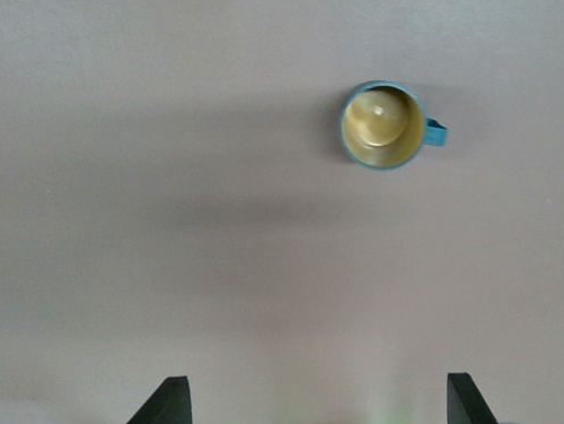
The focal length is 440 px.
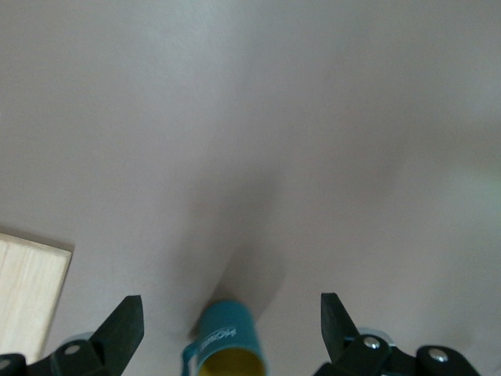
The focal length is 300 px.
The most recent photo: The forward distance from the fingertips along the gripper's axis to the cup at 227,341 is 14.3 cm.
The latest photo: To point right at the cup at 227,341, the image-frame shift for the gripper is down.
